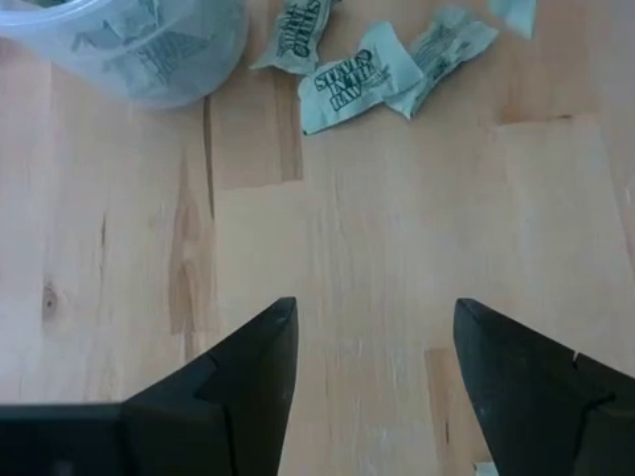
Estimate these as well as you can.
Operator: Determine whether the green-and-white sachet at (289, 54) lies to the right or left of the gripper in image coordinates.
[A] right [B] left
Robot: [B] left
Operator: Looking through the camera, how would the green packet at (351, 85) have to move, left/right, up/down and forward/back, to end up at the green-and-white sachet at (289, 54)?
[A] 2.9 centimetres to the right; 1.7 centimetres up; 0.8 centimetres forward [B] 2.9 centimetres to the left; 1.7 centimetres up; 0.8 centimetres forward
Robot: [B] 2.9 centimetres to the left; 1.7 centimetres up; 0.8 centimetres forward
